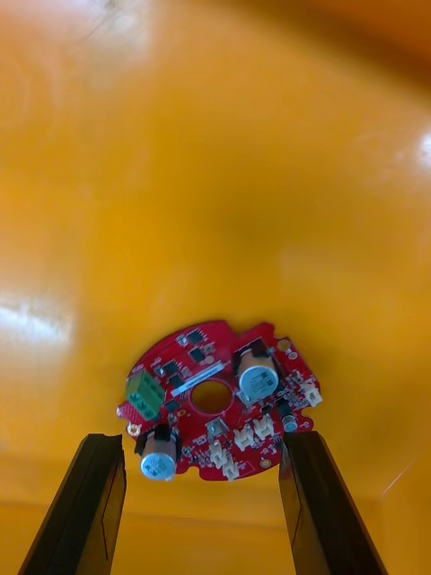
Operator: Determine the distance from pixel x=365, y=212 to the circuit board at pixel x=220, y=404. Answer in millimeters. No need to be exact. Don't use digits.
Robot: One hundred ten millimetres.
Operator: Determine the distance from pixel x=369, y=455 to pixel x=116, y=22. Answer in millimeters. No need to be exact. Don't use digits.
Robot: Two hundred forty-five millimetres.
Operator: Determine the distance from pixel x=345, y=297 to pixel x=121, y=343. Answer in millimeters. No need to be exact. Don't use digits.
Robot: One hundred one millimetres.
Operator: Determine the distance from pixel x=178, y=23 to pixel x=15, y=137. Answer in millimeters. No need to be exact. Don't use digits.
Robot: Sixty-three millimetres.
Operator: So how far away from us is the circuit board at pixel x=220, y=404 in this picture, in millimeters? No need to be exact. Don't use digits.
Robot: One hundred seventy-three millimetres.
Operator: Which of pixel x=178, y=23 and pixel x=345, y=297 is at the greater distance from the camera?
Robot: Pixel x=345, y=297.
